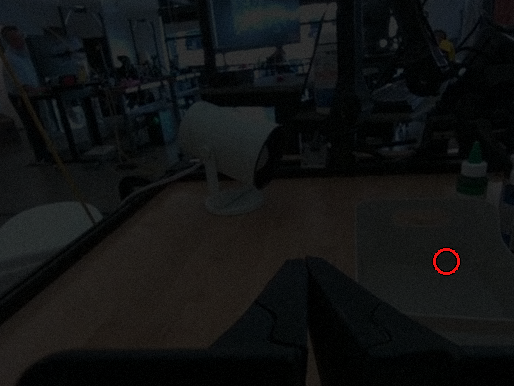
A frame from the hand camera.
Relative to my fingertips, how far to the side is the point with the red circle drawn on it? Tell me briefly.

Something like 7.3 inches right.

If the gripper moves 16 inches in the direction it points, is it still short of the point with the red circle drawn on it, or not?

Nope.

